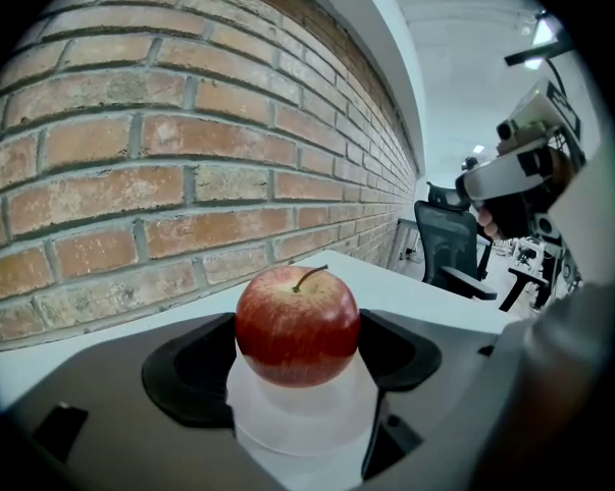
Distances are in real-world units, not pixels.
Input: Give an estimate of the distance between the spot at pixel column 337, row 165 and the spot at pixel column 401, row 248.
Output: The estimated distance from the spot at pixel column 401, row 248 to the spot at pixel column 337, row 165 is 138.9 centimetres.
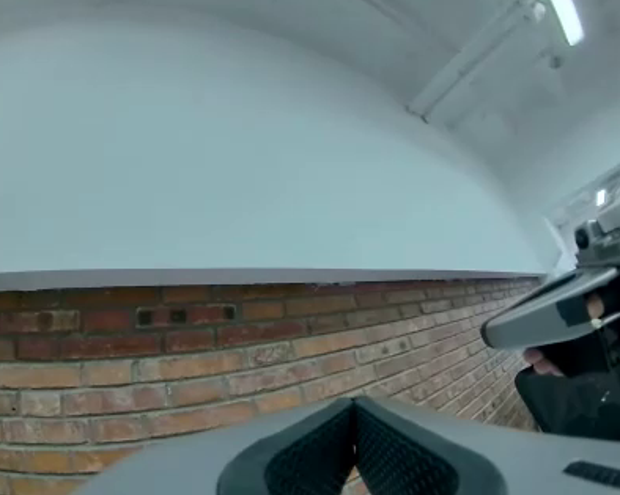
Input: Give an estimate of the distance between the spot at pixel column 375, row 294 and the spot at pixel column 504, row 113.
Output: The estimated distance from the spot at pixel column 504, row 113 to the spot at pixel column 375, row 294 is 285.7 centimetres.
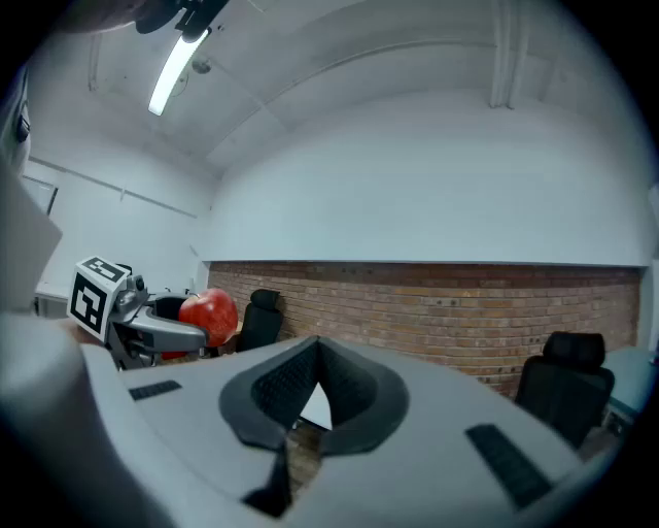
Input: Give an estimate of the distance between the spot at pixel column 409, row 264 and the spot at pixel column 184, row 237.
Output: The estimated distance from the spot at pixel column 184, row 237 to the spot at pixel column 409, row 264 is 279.7 centimetres.
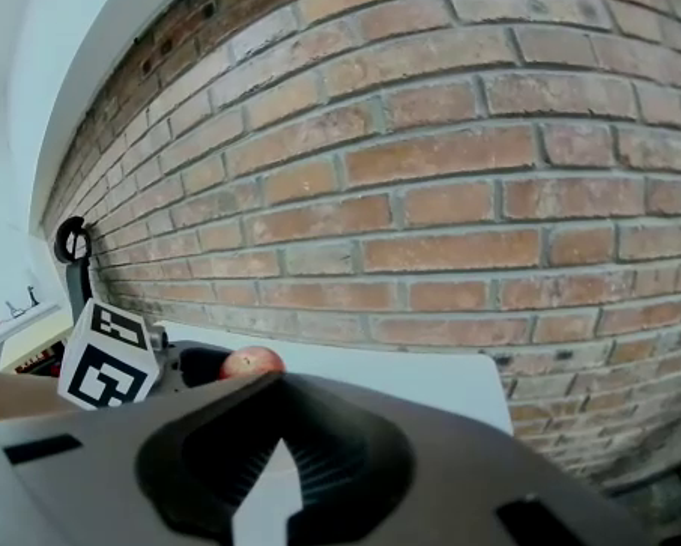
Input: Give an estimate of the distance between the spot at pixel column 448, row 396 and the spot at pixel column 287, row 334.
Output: The estimated distance from the spot at pixel column 287, row 334 to the spot at pixel column 448, row 396 is 27.7 centimetres.
